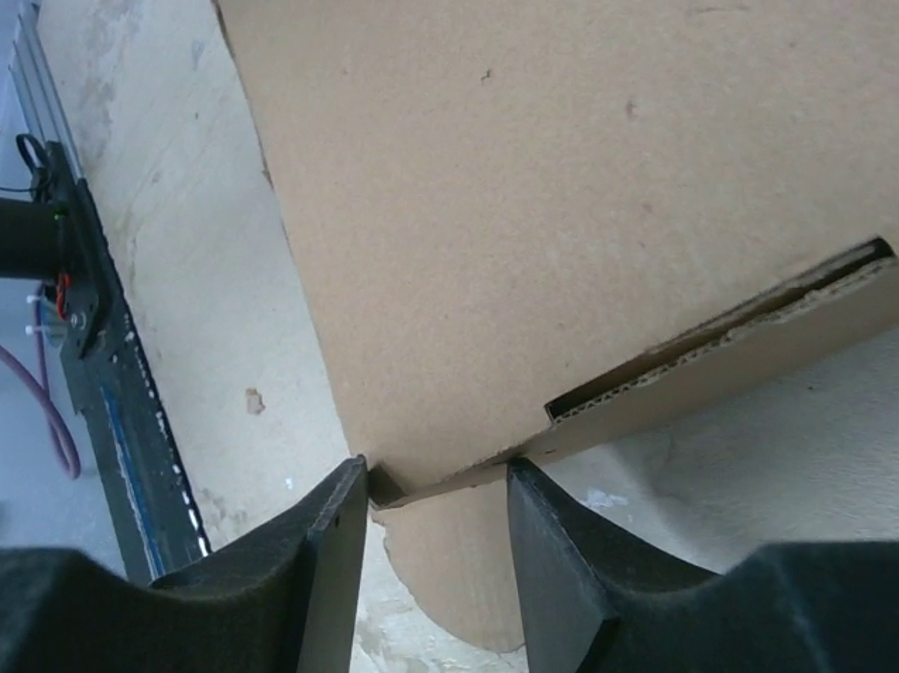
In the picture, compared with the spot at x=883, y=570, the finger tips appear higher.
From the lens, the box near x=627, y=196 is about 10.3 cm away.
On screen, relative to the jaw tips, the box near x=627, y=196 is higher.
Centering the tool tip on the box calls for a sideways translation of 3.2 cm to the right.
